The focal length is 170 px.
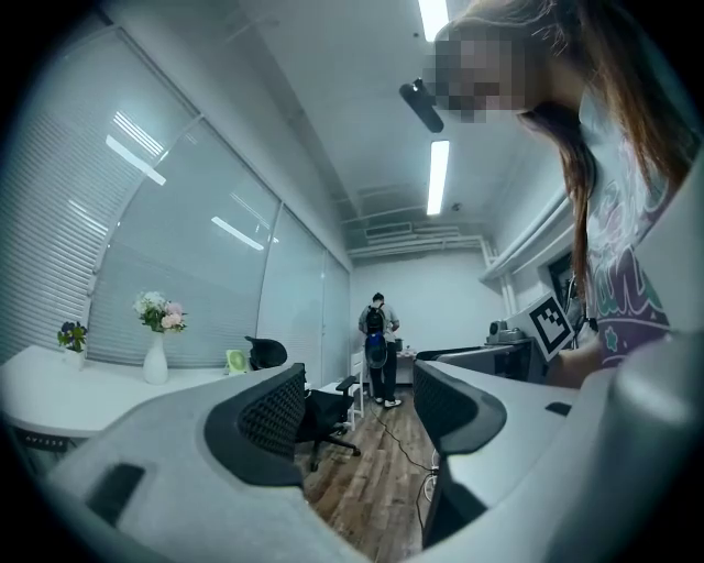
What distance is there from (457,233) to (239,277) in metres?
3.327

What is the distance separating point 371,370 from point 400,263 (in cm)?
211.4

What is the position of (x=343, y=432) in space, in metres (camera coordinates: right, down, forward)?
(-0.115, 1.460, 1.292)

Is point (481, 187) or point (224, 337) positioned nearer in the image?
point (224, 337)

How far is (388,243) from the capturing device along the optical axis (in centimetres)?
315.4

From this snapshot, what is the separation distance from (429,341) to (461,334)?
0.579 metres

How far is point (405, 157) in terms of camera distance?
77.76 inches

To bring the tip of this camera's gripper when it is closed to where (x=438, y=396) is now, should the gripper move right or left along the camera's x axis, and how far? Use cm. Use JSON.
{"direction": "right", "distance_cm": 3.0}

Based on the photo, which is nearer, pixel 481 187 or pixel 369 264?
pixel 481 187

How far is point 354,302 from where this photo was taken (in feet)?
11.018

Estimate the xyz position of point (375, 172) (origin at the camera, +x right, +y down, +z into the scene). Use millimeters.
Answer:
(305, -1691, 2254)

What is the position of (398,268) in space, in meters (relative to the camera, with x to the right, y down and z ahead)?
(0.879, -0.285, 3.324)

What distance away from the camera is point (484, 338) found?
239.7 cm

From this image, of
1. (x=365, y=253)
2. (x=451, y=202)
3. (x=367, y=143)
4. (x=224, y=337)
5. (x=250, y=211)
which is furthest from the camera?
(x=365, y=253)

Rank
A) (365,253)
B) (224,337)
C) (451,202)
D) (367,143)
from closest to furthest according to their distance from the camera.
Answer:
(224,337), (367,143), (451,202), (365,253)

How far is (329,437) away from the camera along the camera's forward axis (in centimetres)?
109.6

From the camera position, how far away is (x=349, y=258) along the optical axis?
3.468m

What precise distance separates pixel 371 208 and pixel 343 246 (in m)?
0.916

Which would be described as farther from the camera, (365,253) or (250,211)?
(365,253)

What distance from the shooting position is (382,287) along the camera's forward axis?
3306mm

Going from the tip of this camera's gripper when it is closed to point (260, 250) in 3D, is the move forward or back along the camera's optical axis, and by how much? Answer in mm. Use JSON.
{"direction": "forward", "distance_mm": 1177}

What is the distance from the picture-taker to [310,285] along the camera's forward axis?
2.022 m

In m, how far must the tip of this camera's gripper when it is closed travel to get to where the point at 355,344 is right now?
3.153

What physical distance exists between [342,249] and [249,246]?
2.113 meters

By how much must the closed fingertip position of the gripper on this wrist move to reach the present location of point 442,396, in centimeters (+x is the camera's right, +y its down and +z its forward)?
(3.0, -0.4, -5.0)

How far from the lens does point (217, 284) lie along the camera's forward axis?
0.894 m

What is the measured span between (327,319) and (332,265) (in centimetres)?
90.4
